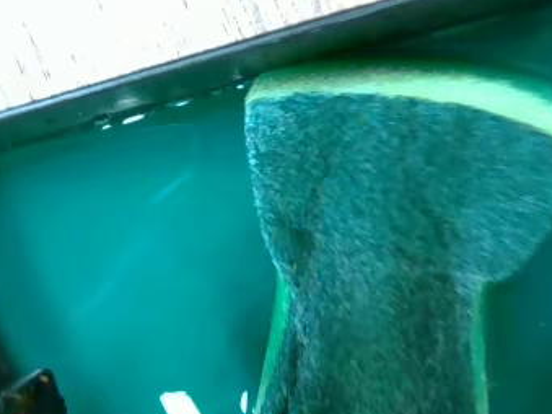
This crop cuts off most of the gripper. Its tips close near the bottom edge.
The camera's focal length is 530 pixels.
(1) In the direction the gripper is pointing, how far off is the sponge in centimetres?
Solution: 1.0 cm
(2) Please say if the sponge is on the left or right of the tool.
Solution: right
